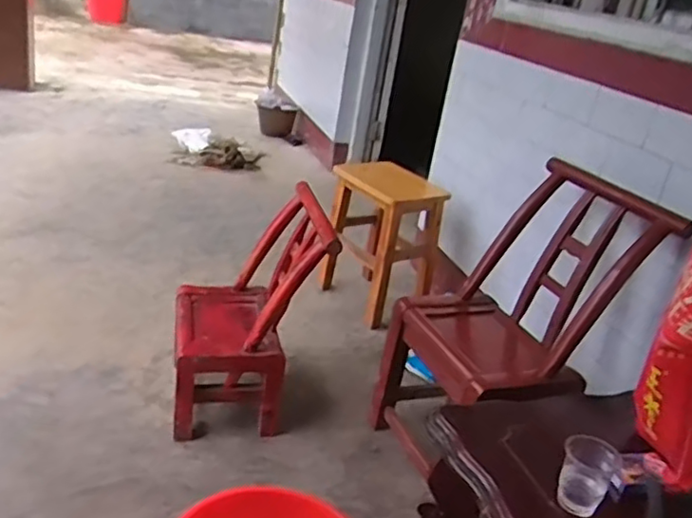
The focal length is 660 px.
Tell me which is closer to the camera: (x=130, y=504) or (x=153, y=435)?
(x=130, y=504)

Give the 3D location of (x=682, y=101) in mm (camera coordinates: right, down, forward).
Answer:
(534, -251, 1038)

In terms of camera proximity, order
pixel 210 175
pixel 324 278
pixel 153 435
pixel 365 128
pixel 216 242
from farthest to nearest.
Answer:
pixel 365 128
pixel 210 175
pixel 216 242
pixel 324 278
pixel 153 435

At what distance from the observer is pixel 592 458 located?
31.79 inches

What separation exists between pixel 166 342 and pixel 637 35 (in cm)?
130.0

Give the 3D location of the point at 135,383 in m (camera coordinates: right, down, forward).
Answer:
(-0.531, 0.314, 1.662)

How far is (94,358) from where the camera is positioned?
5.634 feet

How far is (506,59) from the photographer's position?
5.105 ft

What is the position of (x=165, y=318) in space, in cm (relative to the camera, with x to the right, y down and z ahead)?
(-50.6, 16.6, 185.0)

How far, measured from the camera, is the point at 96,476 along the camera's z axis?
54.43 inches

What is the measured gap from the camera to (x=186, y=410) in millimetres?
1454

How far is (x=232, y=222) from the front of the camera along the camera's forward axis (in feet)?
7.383

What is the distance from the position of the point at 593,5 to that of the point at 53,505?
173.7 centimetres

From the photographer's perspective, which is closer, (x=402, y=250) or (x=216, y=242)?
(x=402, y=250)

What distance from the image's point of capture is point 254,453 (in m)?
1.456

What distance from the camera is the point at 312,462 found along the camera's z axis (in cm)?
145.7

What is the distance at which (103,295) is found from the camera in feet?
6.203

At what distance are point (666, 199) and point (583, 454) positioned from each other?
648 millimetres

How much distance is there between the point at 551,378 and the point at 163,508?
2.618ft

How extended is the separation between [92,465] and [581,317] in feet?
3.446

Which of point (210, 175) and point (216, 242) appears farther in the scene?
point (210, 175)

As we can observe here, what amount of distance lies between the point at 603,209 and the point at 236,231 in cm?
133.1

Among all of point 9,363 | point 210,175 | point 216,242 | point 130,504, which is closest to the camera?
point 130,504
